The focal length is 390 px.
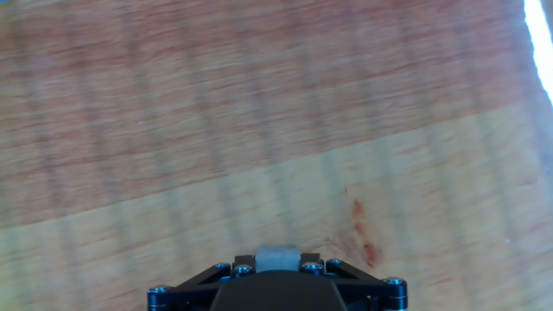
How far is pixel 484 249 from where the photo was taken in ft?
0.963

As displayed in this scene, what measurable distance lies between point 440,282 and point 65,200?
0.931ft

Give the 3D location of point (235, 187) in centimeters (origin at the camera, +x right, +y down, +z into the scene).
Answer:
(-3.3, 2.0, 29.0)

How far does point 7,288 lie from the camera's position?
286 mm

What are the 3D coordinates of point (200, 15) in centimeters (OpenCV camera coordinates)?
(-5.9, -10.9, 29.1)

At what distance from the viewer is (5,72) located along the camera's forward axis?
0.287 meters

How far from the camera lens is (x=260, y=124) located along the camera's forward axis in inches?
11.47

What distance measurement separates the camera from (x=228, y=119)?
0.291 metres

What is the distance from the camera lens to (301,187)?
0.291 m

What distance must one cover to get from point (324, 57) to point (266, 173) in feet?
0.318

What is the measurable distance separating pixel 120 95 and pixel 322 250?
189 millimetres

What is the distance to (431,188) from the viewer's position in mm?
293

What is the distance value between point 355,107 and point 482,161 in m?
0.104

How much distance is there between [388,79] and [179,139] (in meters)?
0.163

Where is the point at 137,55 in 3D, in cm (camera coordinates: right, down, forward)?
(-10.5, -7.8, 29.0)

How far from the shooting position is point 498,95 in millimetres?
295

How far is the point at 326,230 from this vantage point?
291 millimetres

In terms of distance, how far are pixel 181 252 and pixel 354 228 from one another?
0.427ft
